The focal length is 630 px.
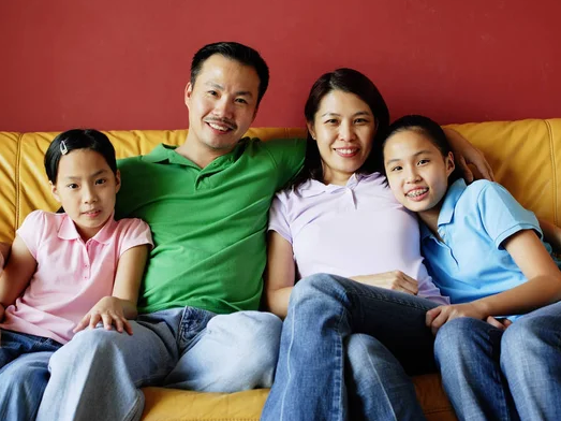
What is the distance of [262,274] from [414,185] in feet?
1.55

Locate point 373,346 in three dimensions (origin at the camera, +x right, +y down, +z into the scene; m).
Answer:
(0.18, 0.26, 1.21)

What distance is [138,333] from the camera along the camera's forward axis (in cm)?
138

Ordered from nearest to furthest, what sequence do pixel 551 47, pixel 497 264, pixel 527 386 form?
pixel 527 386
pixel 497 264
pixel 551 47

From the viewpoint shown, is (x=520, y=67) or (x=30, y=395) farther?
(x=520, y=67)

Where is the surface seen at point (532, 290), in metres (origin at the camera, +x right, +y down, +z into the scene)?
(0.56, 0.18, 1.39)

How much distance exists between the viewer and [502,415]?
1152 millimetres

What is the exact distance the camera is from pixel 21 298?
1568 millimetres

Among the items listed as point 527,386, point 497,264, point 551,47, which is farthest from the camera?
point 551,47

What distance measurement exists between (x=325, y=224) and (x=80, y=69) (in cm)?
107

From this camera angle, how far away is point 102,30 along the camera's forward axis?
216cm

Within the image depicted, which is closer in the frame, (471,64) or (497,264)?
(497,264)

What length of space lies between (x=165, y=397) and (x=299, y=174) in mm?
819

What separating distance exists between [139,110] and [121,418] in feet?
4.09

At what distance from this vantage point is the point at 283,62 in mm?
2183

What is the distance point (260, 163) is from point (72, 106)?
78 centimetres

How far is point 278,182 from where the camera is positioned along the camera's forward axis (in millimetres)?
1835

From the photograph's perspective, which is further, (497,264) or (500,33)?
(500,33)

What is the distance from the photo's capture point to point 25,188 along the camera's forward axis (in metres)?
1.88

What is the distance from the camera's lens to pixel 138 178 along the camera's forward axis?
5.78ft

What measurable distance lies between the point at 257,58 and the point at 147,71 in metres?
0.55

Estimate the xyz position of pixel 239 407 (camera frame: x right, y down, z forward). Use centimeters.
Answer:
(-8, 38, 123)

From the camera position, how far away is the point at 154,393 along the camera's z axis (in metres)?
1.28
